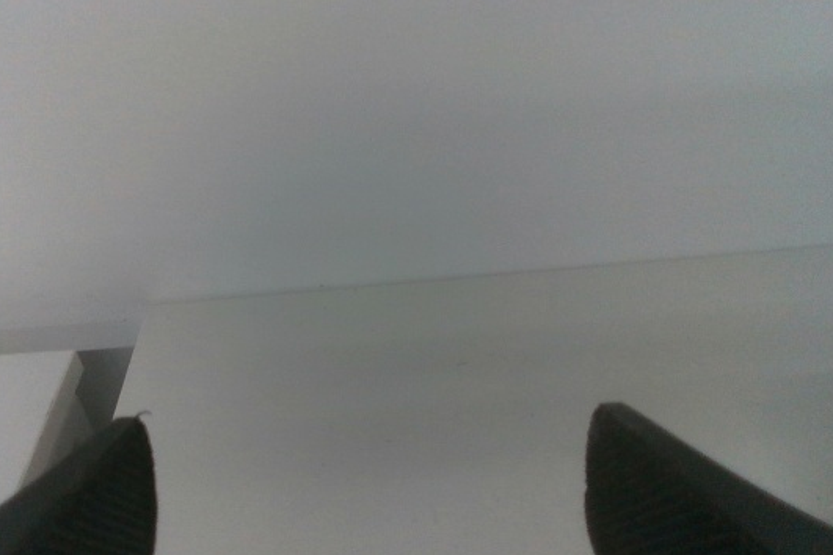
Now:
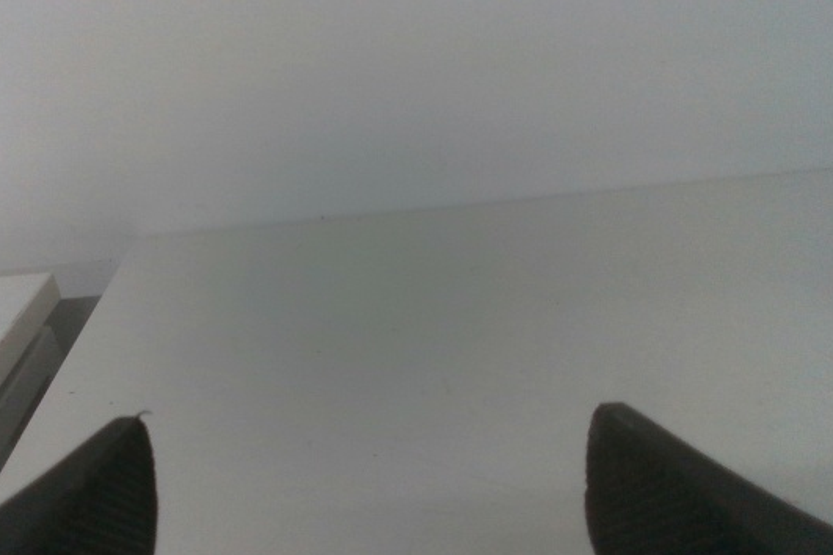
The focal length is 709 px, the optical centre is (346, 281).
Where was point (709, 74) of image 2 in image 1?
[688, 175]
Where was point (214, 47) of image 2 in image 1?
[227, 152]
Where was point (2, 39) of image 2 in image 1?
[25, 145]
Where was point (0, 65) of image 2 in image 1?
[24, 166]
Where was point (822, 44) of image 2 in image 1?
[796, 150]
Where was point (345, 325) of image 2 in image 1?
[352, 432]
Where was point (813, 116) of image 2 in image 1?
[781, 208]
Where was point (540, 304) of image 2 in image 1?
[522, 416]
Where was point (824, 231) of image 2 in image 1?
[776, 335]
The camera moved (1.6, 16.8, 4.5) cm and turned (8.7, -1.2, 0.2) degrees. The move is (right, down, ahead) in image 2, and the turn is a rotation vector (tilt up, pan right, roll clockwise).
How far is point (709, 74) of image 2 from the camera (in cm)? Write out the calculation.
Same point in image 1: (688, 175)
Lens distortion: small
Corrected for the turn = (688, 175) rotated by (-8.7, 1.2, -0.2) degrees = (702, 282)
Parallax in y = 282 − 74 = 208 px
Pixels from centre = 282 − 281 = 1 px
Depth = (focal length × move down − pixels from centre × move ahead) / parallax = (709 × 16.8 − 1 × 4.5) / 208 = (11911.2 − 4.5) / 208 = 11906.7 / 208 = 57.2 cm
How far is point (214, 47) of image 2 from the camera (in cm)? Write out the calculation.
Same point in image 1: (227, 152)
Lens distortion: small
Corrected for the turn = (227, 152) rotated by (-8.7, 1.2, -0.2) degrees = (244, 262)
Parallax in y = 262 − 47 = 215 px
Pixels from centre = 262 − 281 = -19 px
Depth = (focal length × move down − pixels from centre × move ahead) / parallax = (709 × 16.8 − (-19) × 4.5) / 215 = (11911.2 − (-85.5)) / 215 = 11996.7 / 215 = 55.8 cm
